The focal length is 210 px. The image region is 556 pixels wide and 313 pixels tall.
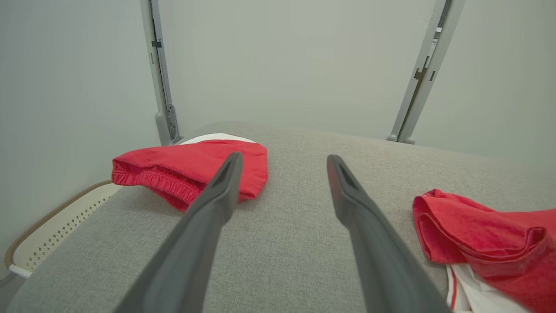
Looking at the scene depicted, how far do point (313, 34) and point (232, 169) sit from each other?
79.0 cm

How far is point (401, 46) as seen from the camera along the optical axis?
71.9 cm

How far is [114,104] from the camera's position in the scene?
0.637 m

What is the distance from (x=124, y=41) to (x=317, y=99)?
26.78 inches

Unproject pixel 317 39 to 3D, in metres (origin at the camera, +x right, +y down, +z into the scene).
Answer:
(0.142, -0.394, 0.753)

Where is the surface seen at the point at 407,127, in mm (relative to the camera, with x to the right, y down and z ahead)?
(525, -90, 847)

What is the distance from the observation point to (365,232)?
0.070 meters

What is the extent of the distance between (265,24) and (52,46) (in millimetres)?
600

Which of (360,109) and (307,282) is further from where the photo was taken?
(360,109)

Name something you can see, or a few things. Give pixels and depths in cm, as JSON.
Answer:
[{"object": "garment", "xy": [481, 238], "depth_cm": 22.4}]

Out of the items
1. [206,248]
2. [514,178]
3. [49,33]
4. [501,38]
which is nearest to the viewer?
[206,248]

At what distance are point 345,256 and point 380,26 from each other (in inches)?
29.92

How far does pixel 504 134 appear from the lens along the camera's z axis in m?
0.775

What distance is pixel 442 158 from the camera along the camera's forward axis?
442 millimetres

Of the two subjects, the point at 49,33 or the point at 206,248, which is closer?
the point at 206,248

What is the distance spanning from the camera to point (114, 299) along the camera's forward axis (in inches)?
7.44

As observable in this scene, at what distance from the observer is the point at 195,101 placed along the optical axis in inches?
37.22

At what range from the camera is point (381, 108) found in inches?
32.64
